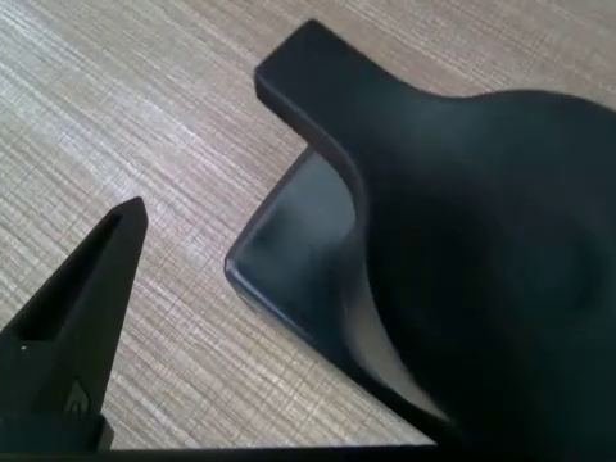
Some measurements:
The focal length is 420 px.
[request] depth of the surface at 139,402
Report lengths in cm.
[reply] approx. 15.2 centimetres
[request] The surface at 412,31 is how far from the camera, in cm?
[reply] approx. 20.2 centimetres
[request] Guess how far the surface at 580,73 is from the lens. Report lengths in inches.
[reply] approx. 8.0 inches
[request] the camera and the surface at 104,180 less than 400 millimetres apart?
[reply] yes
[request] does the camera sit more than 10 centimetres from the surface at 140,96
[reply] yes
